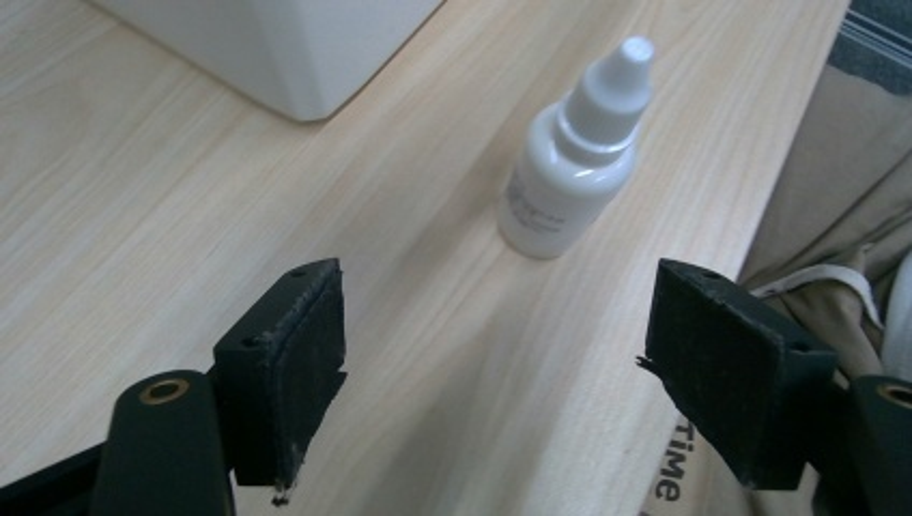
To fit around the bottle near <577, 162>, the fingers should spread 2.9 cm.
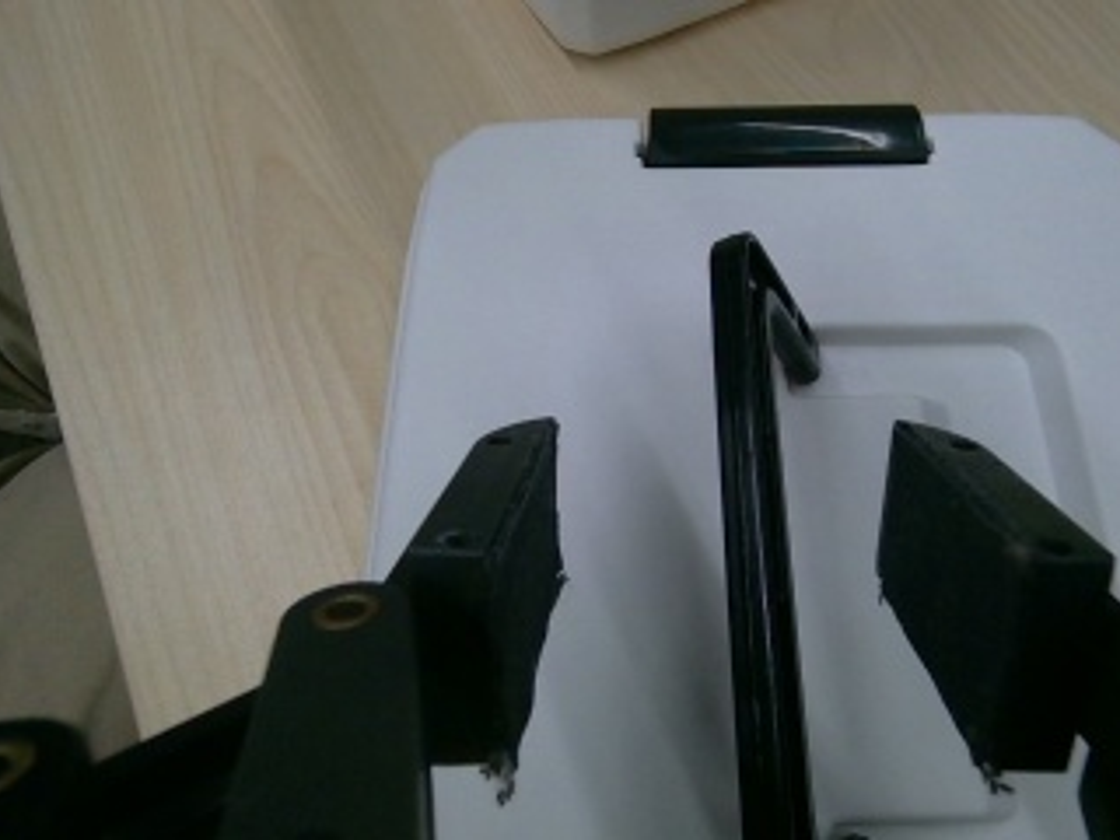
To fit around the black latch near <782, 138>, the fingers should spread 1.5 cm.
